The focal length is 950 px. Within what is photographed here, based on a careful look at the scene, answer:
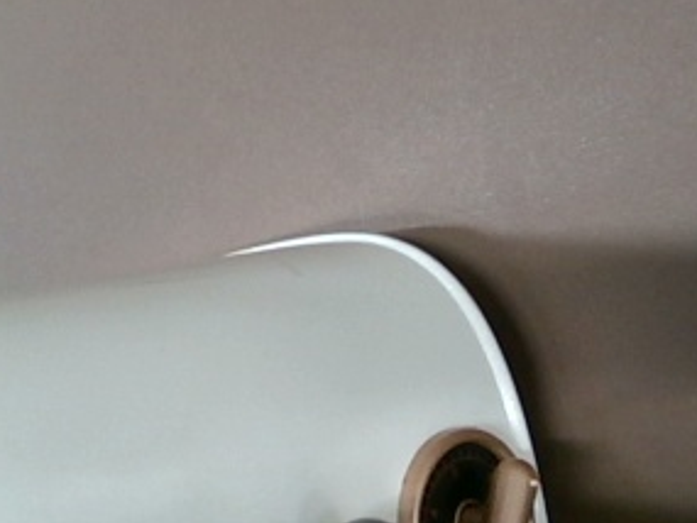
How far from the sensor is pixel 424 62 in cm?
24.6

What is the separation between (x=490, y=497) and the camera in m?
0.193

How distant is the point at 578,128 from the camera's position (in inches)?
8.49

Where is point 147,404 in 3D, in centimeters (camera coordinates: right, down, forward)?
(-3.5, 2.5, 16.6)

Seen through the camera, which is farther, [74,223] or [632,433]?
[74,223]

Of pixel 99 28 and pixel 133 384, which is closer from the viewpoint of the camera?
pixel 133 384

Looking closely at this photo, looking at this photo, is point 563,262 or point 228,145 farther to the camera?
point 228,145

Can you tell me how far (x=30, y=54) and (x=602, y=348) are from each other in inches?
10.97

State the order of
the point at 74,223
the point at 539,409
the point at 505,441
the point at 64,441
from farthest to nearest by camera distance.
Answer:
the point at 74,223
the point at 539,409
the point at 505,441
the point at 64,441

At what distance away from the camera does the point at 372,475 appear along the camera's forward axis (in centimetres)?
18.1

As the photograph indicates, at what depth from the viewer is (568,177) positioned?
0.218 meters

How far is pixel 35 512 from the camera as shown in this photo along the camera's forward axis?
14.7 cm

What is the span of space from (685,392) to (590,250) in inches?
1.51

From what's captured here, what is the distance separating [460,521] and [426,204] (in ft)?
0.301

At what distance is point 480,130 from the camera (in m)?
0.235

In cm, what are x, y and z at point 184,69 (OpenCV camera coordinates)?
(-5.5, -6.4, 31.9)

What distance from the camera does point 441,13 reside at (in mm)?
240

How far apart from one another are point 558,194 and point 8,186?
0.279 metres

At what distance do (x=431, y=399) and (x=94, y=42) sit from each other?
223mm

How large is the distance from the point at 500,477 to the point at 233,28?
17.1 centimetres

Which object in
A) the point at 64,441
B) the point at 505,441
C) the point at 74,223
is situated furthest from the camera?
the point at 74,223

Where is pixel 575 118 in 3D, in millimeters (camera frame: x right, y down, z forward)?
(52, -33, 216)

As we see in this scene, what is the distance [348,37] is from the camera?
26.4cm
